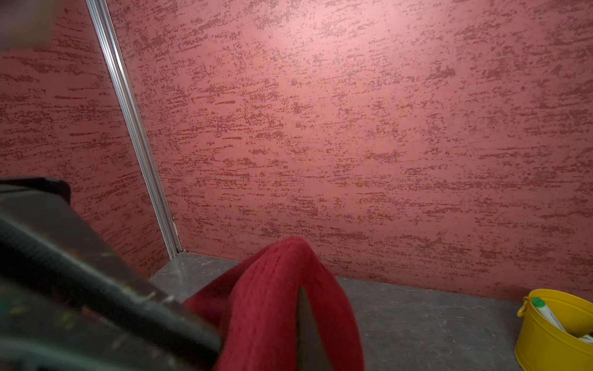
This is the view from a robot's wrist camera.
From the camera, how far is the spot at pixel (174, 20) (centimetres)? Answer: I'd say 52.3 cm.
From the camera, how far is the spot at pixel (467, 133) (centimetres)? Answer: I'd say 39.1 cm.
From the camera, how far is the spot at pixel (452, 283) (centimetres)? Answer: I'd say 49.0 cm.
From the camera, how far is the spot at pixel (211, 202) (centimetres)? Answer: I'd say 68.8 cm.
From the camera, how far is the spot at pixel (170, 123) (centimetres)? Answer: I'd say 64.1 cm.
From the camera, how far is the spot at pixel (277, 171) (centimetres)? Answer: I'd say 55.8 cm.
